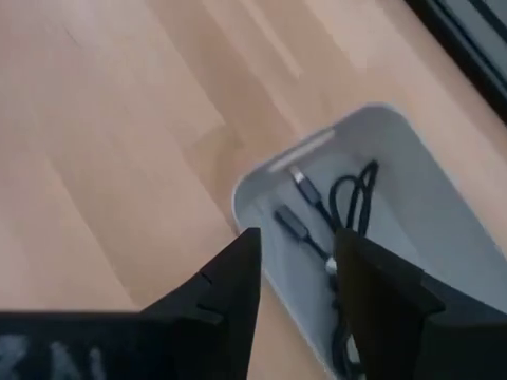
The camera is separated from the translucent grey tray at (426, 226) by 286mm.
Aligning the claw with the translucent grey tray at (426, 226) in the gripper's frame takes 125mm to the right and 72mm down.
